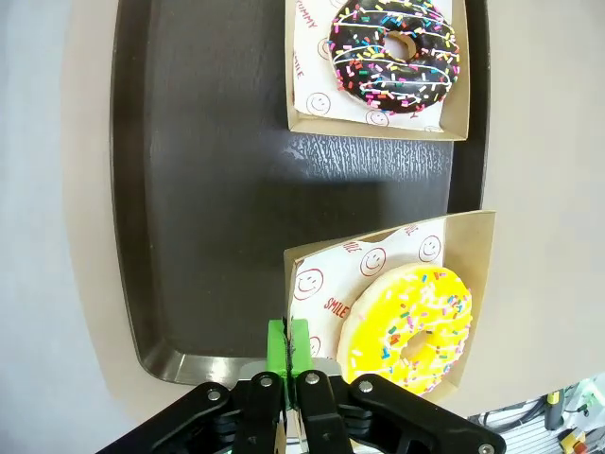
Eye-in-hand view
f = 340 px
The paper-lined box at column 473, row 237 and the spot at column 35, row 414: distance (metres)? 0.558
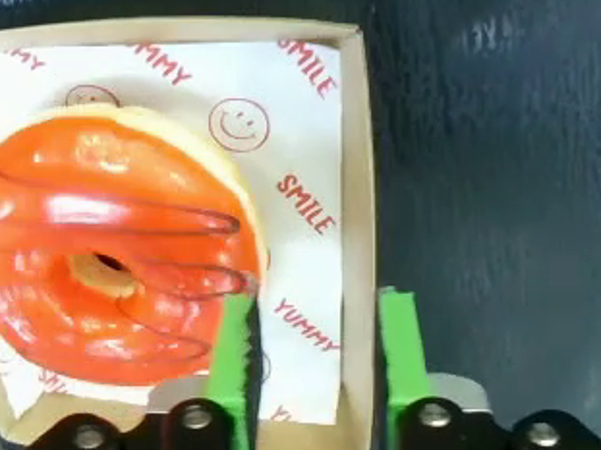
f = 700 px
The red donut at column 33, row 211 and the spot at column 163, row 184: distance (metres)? 0.036
